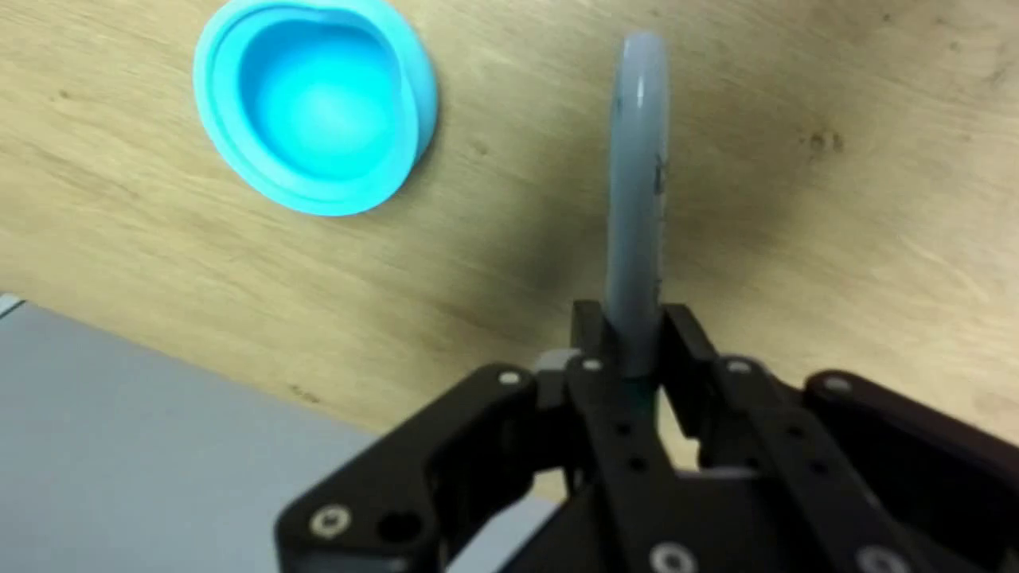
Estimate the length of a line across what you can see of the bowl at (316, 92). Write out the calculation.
Real size ≈ 10.4 cm
Edges: (198, 107), (436, 107)
Size in pixels = 436 - 198 = 238 px
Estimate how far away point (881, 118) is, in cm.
29.9
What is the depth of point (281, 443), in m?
0.433
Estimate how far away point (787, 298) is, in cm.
36.1
